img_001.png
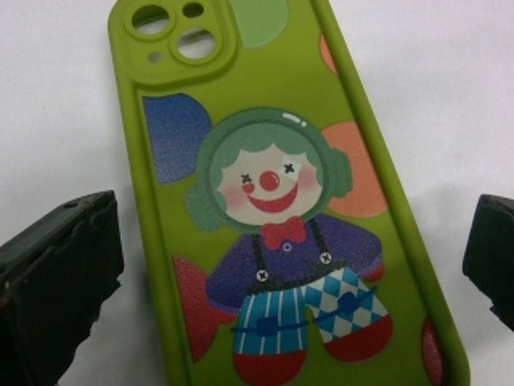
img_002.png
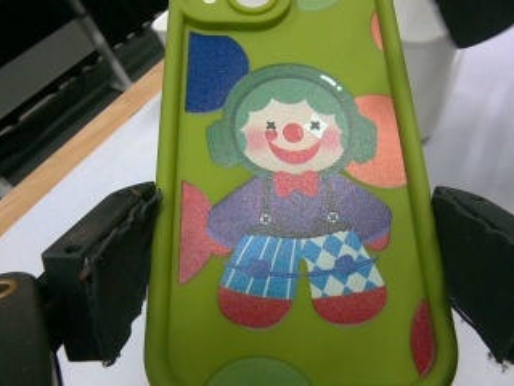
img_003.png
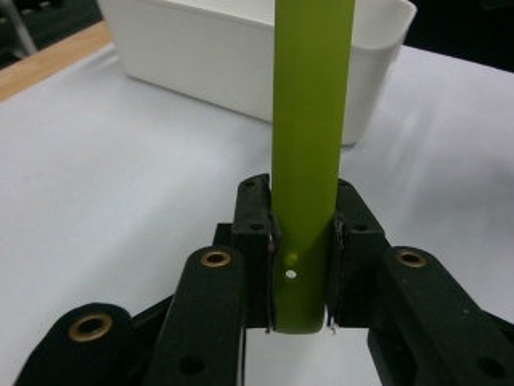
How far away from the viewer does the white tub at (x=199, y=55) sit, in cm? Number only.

30.3

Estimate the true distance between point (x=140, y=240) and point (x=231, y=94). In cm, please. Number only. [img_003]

15.5

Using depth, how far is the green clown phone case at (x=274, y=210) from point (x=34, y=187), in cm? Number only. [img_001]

7.9

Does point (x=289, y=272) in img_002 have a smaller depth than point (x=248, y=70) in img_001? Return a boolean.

true

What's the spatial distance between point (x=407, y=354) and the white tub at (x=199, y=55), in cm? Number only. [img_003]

29.1

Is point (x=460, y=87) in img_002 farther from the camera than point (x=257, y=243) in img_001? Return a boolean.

true

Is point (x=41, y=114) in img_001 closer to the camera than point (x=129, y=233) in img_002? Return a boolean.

false

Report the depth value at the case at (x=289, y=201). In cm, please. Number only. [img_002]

9.0

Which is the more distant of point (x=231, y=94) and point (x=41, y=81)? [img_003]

point (x=41, y=81)

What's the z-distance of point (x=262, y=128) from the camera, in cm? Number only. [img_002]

9.5

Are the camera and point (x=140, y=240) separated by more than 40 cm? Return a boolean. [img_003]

false

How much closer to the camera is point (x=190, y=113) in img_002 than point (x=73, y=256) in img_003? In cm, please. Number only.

13.8

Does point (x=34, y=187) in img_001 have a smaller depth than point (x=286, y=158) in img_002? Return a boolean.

false

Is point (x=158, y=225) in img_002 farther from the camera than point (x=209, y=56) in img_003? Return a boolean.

false

